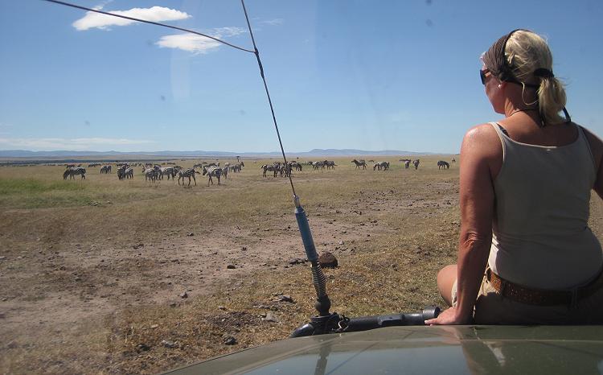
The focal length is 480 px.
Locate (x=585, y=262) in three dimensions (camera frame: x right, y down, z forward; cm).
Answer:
(124, 33, 210)

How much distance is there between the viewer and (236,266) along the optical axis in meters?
8.18

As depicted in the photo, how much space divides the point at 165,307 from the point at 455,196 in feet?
53.5

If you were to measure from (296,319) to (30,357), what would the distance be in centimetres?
255

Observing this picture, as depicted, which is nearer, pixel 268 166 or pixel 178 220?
pixel 178 220

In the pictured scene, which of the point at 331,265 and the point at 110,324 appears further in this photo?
the point at 331,265

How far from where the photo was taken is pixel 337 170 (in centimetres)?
5438

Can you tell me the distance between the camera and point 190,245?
10164 millimetres

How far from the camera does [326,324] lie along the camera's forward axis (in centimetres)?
263

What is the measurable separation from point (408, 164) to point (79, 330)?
5526 cm

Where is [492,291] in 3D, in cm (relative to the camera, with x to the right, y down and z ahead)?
(88, 48, 222)

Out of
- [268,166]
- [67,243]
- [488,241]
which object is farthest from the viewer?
[268,166]

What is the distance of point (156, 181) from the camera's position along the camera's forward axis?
36.6 m

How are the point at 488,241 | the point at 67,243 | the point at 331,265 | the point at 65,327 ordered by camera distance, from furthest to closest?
the point at 67,243 > the point at 331,265 > the point at 65,327 > the point at 488,241

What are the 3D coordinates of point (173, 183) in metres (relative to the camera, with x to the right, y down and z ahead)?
(-9.20, -0.32, 34.41)

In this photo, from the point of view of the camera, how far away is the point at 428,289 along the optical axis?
611cm

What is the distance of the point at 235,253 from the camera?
9.28m

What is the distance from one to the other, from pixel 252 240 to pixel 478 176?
29.5 ft

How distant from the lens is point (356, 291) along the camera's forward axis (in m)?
6.00

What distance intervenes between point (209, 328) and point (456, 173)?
40748 mm

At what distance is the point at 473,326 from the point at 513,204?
55cm

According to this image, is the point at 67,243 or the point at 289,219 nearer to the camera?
the point at 67,243

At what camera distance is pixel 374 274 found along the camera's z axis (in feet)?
22.5
